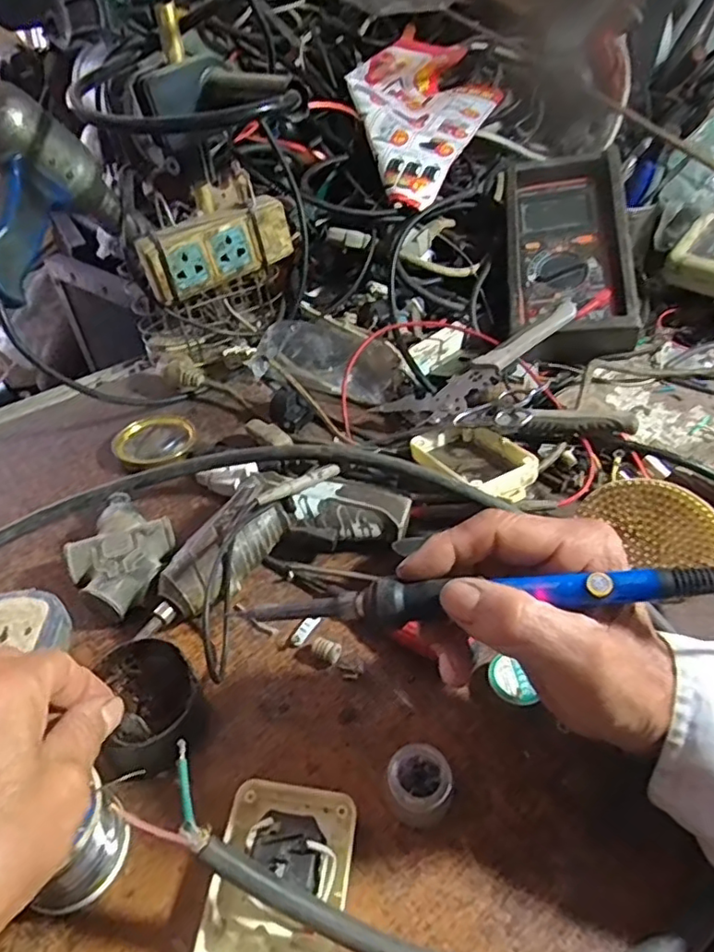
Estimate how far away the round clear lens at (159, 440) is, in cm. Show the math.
Edge pixels: (111, 452), (195, 429)
True span ≈ 7.4 cm
Apparent span = √((195 - 111)² + (452 - 429)²) = 87 px
Focal length ≈ 600 px
Depth = focal length × true span / apparent span = 600 × 7.4 / 87 = 51.0 cm
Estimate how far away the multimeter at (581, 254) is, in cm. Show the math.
Edge pixels: (552, 159), (581, 365)
True span ≈ 19.9 cm
Apparent span = √((581 - 552)² + (365 - 159)²) = 208 px
Depth = focal length × true span / apparent span = 600 × 19.9 / 208 = 57.4 cm
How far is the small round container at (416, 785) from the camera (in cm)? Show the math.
Edge pixels: (420, 743), (420, 828)
True span ≈ 4.3 cm
Apparent span = 828 - 743 = 85 px
Depth = focal length × true span / apparent span = 600 × 4.3 / 85 = 30.4 cm
